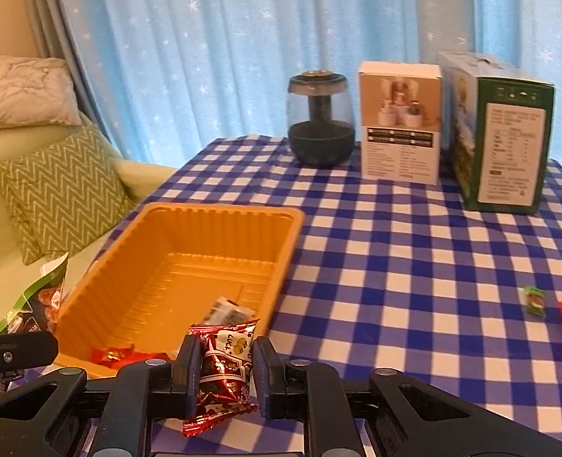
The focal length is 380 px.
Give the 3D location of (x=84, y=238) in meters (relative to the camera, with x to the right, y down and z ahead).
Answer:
(-0.639, 0.027, 1.166)

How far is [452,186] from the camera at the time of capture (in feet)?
2.02

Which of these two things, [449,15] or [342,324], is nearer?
[342,324]

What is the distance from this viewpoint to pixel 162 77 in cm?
121.2

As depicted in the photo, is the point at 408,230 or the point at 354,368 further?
the point at 408,230

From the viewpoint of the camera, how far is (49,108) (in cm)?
116.3

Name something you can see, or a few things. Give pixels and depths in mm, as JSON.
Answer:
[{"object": "shiny red foil packet", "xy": [225, 374], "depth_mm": 125}, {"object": "lid", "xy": [319, 76], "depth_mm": 657}, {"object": "green carton", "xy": [499, 137], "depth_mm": 479}, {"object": "white carton", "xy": [402, 124], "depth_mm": 593}, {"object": "small green candy", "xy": [534, 300], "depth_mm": 372}, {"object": "small silver-ended packet", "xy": [230, 309], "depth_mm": 396}]

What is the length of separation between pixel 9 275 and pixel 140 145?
28.20 inches

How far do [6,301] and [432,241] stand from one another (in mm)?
1146

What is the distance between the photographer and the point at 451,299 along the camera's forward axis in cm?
40.8

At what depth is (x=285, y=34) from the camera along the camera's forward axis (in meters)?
0.90

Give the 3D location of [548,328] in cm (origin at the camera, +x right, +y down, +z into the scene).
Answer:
(30.4, 10.2, 35.0)

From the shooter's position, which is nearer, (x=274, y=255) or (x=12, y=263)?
(x=274, y=255)

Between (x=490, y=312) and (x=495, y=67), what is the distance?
0.38 metres

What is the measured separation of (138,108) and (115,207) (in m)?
0.38

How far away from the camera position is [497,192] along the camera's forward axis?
522 millimetres

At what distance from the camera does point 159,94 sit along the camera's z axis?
1.26 meters

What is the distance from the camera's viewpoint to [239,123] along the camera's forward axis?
1.16 m
